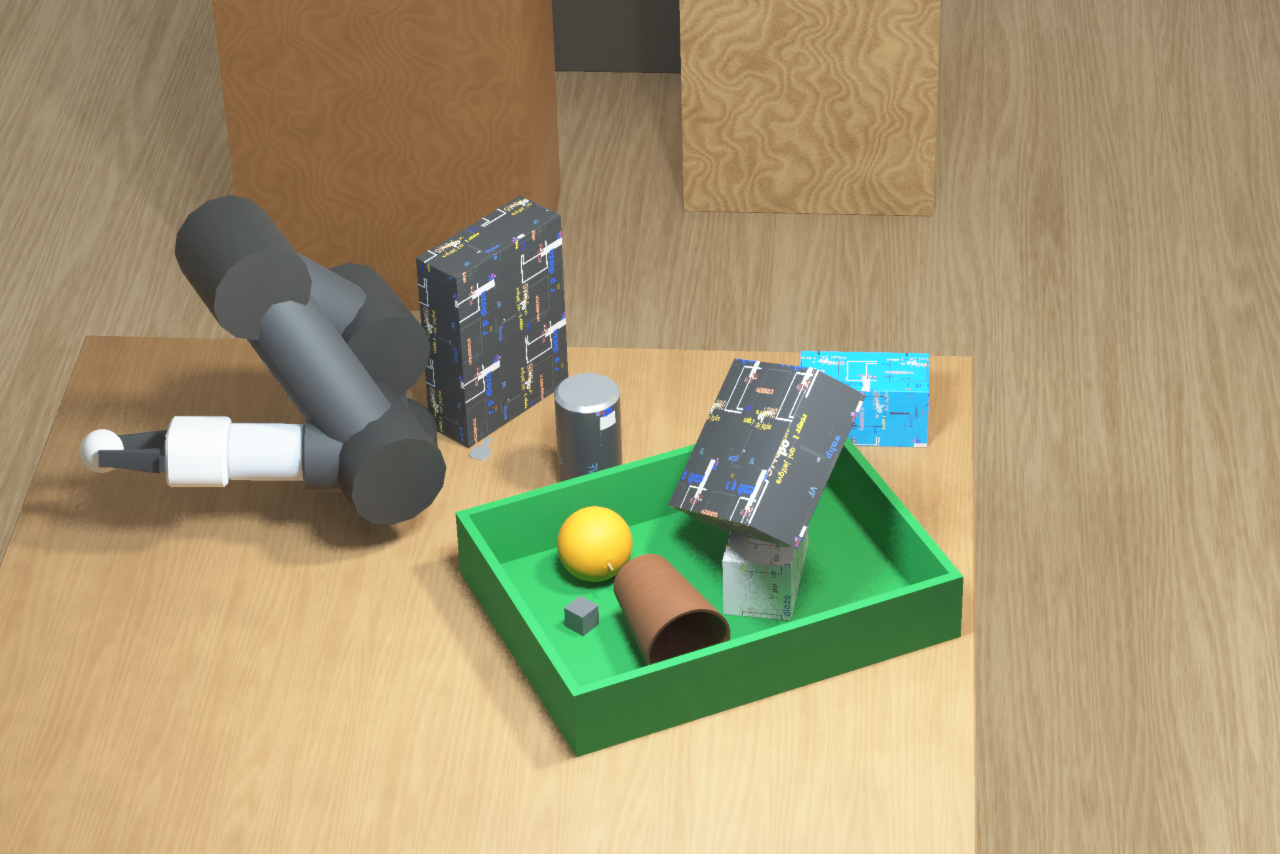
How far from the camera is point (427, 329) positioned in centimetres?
332.0

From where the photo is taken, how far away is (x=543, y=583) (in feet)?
10.453

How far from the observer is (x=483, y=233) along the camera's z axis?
3307 millimetres

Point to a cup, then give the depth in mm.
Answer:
(666, 610), 3021 mm

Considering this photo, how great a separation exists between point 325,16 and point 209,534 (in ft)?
4.377

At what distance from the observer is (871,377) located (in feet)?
10.932

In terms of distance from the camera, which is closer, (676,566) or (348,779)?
(348,779)

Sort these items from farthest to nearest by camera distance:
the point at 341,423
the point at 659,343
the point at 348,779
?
the point at 659,343
the point at 341,423
the point at 348,779

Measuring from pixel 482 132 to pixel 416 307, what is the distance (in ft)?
1.048

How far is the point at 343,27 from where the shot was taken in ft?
14.533

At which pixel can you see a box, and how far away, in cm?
(886, 392), 331.4 cm

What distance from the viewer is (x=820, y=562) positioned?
3201mm

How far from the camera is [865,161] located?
482.0cm

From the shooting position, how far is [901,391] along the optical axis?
3.312 m

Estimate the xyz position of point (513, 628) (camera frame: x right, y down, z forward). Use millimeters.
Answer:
(-120, 191, 3075)

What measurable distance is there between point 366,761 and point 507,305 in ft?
1.838

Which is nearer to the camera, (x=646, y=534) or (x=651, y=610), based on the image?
(x=651, y=610)

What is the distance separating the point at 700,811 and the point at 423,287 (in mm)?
669

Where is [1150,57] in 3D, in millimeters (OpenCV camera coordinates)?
(825, -597, 5234)
